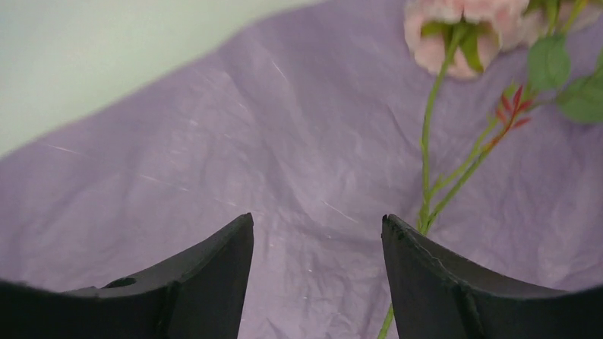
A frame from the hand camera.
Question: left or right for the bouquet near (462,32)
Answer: Right, as far as I can tell.

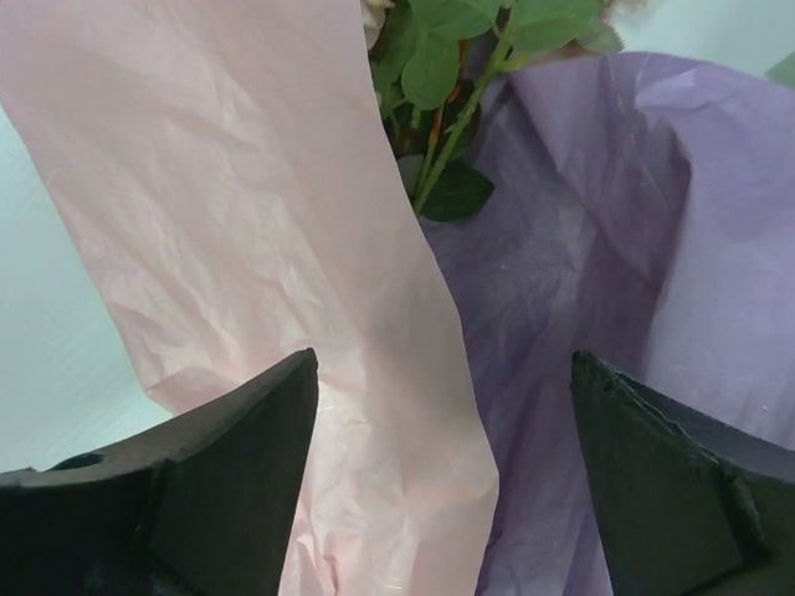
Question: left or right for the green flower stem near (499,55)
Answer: Right, as far as I can tell.

